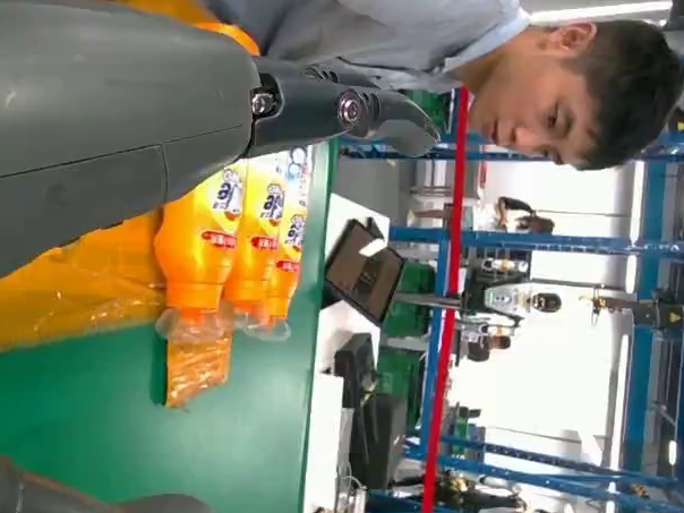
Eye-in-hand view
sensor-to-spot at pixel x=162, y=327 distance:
17 inches
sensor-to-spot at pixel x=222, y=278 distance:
18 inches
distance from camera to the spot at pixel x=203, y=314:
18 inches
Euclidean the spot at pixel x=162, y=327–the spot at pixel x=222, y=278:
3 inches
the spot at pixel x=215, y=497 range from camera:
23 inches
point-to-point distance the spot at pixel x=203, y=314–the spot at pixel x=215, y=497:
11 inches
